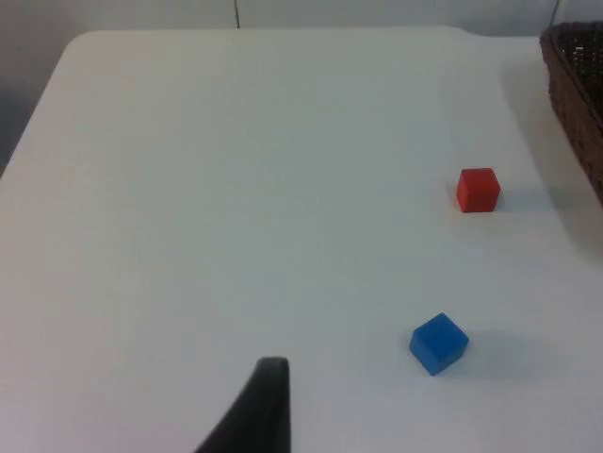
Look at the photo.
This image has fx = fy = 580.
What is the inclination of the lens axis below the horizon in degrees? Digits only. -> 49
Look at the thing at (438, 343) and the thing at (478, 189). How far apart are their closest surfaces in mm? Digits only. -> 132
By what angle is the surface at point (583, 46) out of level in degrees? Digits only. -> 77
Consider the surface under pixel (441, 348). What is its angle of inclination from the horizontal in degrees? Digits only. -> 2
